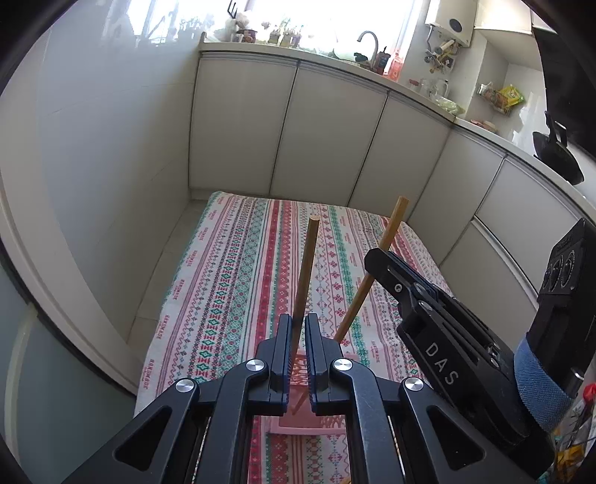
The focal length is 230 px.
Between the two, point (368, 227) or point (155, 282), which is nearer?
point (368, 227)

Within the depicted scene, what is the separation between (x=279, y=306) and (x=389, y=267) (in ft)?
0.781

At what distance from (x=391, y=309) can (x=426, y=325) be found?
0.344 metres

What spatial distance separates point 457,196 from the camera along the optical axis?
862 millimetres

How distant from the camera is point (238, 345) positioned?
0.929 feet

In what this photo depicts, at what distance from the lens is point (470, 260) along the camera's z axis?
0.785 meters

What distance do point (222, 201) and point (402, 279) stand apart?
49.3cm

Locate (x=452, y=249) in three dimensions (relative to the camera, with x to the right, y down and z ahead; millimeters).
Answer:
(710, -55, 898)

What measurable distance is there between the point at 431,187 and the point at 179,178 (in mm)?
1236

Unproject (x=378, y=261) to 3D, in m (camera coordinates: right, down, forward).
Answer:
(0.054, 0.000, 0.153)

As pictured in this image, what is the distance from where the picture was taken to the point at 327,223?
1.827 ft

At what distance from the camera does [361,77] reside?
2.307ft

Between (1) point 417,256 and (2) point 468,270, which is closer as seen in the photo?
(1) point 417,256

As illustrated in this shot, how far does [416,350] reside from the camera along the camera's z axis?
88 mm

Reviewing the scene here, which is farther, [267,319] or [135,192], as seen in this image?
[135,192]

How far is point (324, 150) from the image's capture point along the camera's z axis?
0.936 m

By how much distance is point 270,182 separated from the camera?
1.030 meters

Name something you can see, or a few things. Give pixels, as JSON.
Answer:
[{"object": "pink slotted basket", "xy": [298, 423]}, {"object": "brown wooden chopstick", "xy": [306, 268]}]
